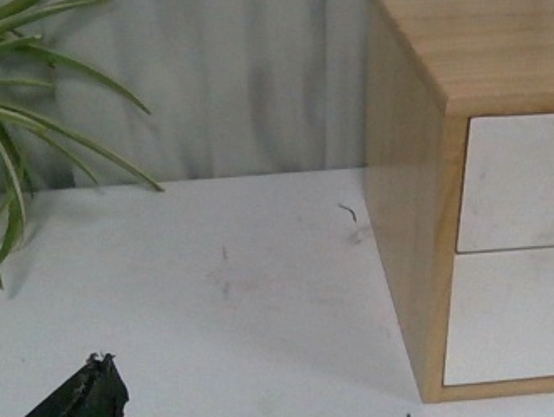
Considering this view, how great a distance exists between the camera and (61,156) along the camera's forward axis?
661 mm

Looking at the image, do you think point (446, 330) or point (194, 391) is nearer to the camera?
point (446, 330)

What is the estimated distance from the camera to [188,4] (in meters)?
0.590

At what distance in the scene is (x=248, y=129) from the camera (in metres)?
0.657

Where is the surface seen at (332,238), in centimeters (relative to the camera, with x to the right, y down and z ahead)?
(4.9, 2.7, 58.8)

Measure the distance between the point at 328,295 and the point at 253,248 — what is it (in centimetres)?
9.3

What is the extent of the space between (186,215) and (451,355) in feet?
1.029

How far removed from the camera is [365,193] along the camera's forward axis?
63.6 centimetres

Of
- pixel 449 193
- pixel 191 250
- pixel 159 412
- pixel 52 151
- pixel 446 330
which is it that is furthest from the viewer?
pixel 52 151

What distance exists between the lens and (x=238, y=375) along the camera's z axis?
453mm

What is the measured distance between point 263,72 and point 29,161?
0.245 metres

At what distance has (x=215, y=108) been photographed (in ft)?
2.110

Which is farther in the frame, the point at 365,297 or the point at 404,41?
the point at 365,297

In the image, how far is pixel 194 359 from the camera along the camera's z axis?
46.8 cm

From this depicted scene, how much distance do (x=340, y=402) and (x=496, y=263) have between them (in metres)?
0.139

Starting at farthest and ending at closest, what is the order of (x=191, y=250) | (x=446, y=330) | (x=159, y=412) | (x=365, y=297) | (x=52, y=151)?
(x=52, y=151) > (x=191, y=250) > (x=365, y=297) > (x=159, y=412) > (x=446, y=330)

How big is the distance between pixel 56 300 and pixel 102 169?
0.175 m

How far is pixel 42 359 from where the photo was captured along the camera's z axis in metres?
0.476

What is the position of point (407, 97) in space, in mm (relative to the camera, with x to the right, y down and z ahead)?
(80, -68, 406)

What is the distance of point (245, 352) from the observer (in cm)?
47.2

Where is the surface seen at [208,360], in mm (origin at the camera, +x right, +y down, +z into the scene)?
(-47, 106, 467)

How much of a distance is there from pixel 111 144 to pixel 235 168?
0.122 meters

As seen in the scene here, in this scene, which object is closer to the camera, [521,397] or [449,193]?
[449,193]
